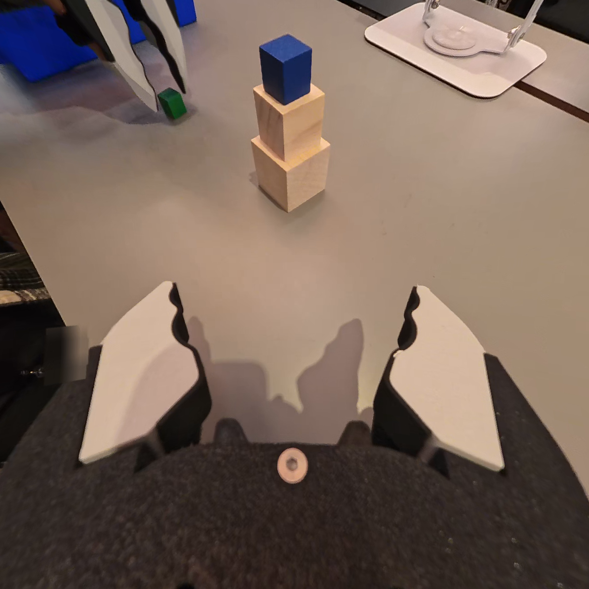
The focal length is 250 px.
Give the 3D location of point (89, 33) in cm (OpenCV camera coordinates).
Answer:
(-18.1, -23.0, 21.8)

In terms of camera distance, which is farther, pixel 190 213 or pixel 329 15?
pixel 329 15

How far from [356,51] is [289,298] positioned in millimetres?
405

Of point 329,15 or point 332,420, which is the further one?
point 329,15

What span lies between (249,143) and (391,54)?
0.268 m

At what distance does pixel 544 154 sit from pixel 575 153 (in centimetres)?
3.4

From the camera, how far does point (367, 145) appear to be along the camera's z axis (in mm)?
288

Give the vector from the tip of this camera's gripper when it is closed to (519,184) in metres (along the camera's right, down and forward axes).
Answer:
(0.239, -0.108, 0.119)

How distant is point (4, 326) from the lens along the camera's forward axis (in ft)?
0.819

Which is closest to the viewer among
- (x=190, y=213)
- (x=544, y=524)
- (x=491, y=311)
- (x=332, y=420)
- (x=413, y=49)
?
(x=544, y=524)

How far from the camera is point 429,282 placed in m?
0.220

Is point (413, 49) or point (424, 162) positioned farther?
point (413, 49)

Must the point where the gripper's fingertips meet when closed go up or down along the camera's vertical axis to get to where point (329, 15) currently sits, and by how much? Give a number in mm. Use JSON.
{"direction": "up", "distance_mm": 451}

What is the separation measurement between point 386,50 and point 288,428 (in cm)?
50.8

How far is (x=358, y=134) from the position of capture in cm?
29.5

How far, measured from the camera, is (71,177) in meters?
0.271

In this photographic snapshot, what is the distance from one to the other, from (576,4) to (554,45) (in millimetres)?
781

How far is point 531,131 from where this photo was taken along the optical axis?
0.969 feet

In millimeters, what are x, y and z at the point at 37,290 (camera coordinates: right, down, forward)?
(-294, -5, 283)

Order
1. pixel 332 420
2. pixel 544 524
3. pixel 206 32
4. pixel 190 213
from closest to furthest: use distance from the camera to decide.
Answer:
pixel 544 524, pixel 332 420, pixel 190 213, pixel 206 32

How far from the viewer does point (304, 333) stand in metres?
0.203

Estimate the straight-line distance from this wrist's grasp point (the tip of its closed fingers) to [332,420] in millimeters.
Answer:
109

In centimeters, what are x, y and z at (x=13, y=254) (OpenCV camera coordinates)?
(-31.8, -4.5, 28.0)

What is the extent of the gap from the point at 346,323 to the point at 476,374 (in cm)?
13.3

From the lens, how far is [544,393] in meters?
0.183

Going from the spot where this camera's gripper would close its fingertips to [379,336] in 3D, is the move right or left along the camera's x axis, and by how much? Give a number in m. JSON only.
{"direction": "right", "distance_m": 0.069}

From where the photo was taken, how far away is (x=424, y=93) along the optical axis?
32.5cm
